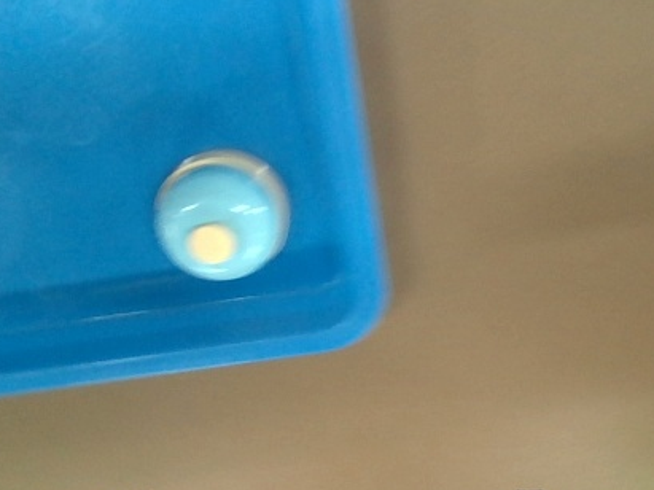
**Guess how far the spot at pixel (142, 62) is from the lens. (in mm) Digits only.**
297

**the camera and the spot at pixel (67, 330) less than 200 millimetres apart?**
Nope

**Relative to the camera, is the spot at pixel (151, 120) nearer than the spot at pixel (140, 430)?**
Yep

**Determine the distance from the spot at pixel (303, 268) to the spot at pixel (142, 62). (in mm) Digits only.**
129

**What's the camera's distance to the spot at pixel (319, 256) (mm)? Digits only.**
338

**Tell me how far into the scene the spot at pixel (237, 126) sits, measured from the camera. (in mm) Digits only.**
308

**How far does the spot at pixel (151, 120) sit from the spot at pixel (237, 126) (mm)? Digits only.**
41

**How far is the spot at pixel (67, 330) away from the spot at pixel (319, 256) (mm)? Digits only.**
151

